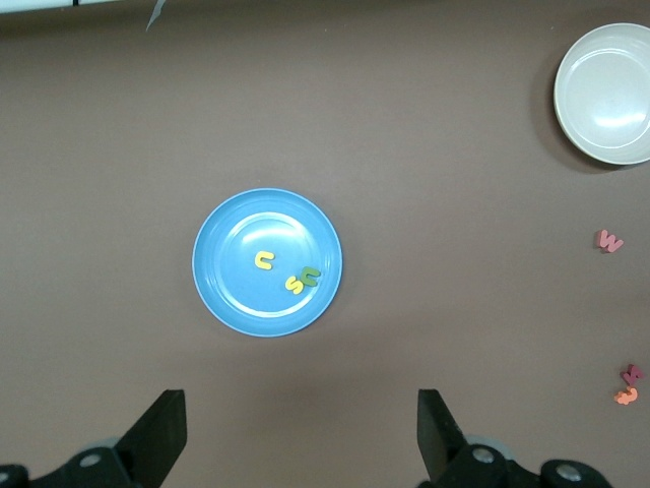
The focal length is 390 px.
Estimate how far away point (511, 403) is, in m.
0.562
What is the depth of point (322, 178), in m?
0.549
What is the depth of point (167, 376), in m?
0.539
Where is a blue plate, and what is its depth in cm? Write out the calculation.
Location: (274, 221)
Opposite edges: (267, 188), (267, 337)
Size in pixels = 337 − 188 = 149 px
Actual size ≈ 19.9 cm
Distance from the camera = focal length × actual size / size in pixels = 390 × 19.9 / 149 = 52.1 cm
